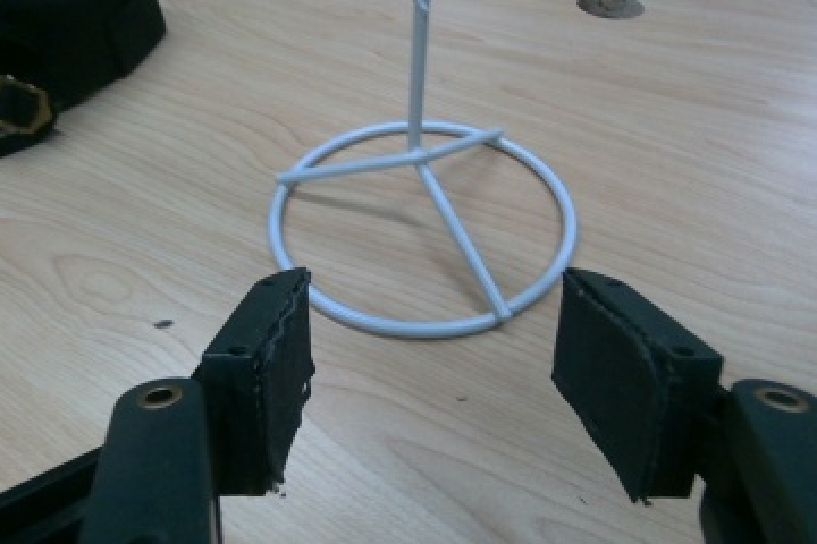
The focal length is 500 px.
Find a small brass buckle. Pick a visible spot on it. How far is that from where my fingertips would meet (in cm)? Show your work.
Where the fingertips would meet: at (430, 300), depth: about 11.2 cm
Small brass buckle: at (1, 82), depth: about 24.6 cm
Ahead = object depth - fingertip depth = 24.6 - 11.2 = 13.4 cm
Right of the fingertips: about -20.5 cm
Down from the fingertips: about -10.2 cm
Distance = sqrt(ahead^2 + right^2 + down^2) = sqrt(13.4^2 + (-20.5)^2 + (-10.2)^2) = 26.5 cm
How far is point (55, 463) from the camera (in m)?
0.154
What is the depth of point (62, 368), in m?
0.176
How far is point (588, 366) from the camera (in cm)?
9.0
